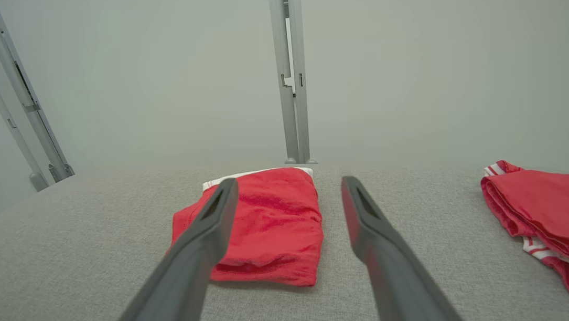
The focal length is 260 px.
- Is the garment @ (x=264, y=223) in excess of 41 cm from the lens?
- nope
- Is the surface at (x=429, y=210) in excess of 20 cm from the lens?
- yep
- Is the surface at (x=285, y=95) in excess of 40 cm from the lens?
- yep
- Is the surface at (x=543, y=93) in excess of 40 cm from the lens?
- yep
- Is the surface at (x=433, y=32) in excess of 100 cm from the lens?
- nope
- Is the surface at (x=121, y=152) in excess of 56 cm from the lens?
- yep
